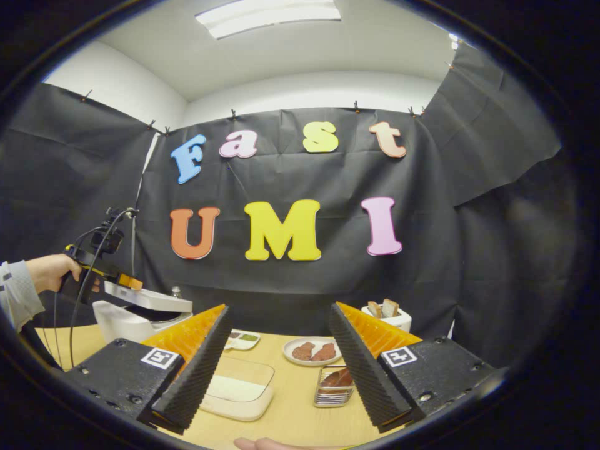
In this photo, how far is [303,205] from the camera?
3.152 ft

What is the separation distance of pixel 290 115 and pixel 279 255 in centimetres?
97.9

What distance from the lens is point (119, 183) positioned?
79.4cm

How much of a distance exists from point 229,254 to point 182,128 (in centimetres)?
111.7

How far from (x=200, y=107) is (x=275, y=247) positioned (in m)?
2.199

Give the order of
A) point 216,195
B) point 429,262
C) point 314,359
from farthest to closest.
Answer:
point 216,195, point 429,262, point 314,359

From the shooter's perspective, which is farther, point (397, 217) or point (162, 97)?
point (162, 97)

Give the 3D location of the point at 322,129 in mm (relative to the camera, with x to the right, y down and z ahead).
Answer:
(152, -649, 1067)

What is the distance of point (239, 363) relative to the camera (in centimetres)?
44.3

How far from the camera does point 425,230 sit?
2.872 feet

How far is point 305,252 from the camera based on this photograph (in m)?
0.910

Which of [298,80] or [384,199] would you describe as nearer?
[384,199]

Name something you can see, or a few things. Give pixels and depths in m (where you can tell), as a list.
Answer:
- clear box [239, 387]
- small dish [242, 338]: 0.618 m

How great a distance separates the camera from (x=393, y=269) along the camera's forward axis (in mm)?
856

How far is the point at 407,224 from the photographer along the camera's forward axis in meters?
0.897

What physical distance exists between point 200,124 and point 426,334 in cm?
204.6

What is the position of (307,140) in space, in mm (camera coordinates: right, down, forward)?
(53, -547, 1049)

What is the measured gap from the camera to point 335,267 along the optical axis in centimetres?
88.1
